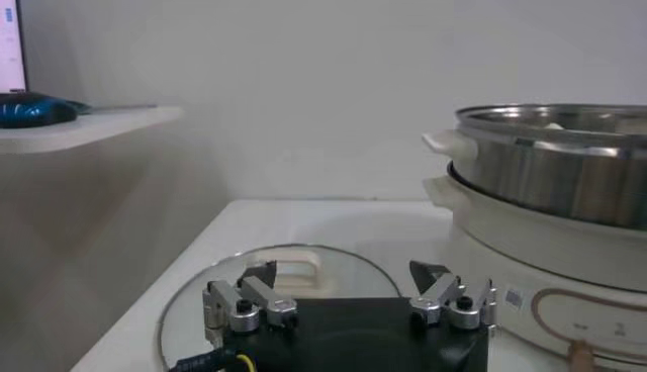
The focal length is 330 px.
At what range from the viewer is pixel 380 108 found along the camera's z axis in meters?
0.675

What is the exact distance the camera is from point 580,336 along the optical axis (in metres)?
0.293

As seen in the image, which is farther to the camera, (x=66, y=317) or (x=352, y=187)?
(x=66, y=317)

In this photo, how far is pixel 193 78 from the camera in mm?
675

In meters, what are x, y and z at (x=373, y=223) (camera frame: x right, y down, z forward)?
(0.087, 0.065, 0.621)

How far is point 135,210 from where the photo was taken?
2.546ft

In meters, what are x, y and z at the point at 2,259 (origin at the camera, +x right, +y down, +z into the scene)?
(-0.817, 0.176, 0.830)

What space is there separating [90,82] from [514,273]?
0.828m

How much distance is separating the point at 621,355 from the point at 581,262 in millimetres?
88

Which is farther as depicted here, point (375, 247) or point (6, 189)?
point (6, 189)

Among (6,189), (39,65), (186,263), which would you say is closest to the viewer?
(186,263)

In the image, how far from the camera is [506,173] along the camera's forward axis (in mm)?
310

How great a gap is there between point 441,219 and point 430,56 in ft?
1.032

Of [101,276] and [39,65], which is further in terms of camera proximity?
[101,276]

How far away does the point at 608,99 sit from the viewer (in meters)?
0.644

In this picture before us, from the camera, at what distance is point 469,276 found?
37.7 centimetres

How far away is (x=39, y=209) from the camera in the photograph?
0.783 meters

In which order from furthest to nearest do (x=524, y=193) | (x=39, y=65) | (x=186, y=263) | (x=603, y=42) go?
(x=39, y=65) → (x=603, y=42) → (x=186, y=263) → (x=524, y=193)

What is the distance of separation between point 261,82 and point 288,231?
0.309 meters

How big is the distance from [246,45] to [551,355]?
0.669 m

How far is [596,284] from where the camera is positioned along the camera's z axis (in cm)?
28.0

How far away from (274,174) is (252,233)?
180mm

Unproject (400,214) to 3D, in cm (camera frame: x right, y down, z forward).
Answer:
(14.7, 5.1, 65.9)
